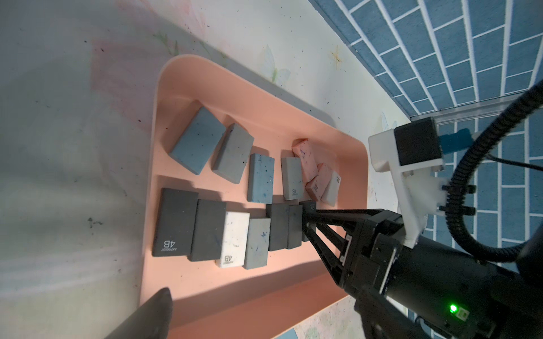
Query: depth from camera for the spot at pixel (275, 12)
Options: 46.7 centimetres | 101.8 centimetres | 9.8 centimetres | 21.4 centimetres
Result: 21.4 centimetres
Query: Distance from the eraser @ (308, 205) to the spot at pixel (275, 12)?
Options: 34.8 centimetres | 21.0 centimetres
Result: 21.0 centimetres
Query: Report the point-to-point distance between the spot at pixel (297, 145) and the spot at pixel (427, 285).
Options: 3.5 centimetres | 16.0 centimetres | 7.5 centimetres | 34.3 centimetres
Result: 16.0 centimetres
Query: Which lies at the greater depth: the eraser @ (308, 205) or the spot at pixel (427, 285)?
Options: the spot at pixel (427, 285) | the eraser @ (308, 205)
Result: the eraser @ (308, 205)
Query: how far away is the spot at pixel (297, 145) from the camera in this shot
Options: 41.6 centimetres | 22.4 centimetres
Result: 22.4 centimetres
Query: the spot at pixel (215, 208) further from lens than the spot at pixel (265, 234)
Options: No | Yes
Result: No
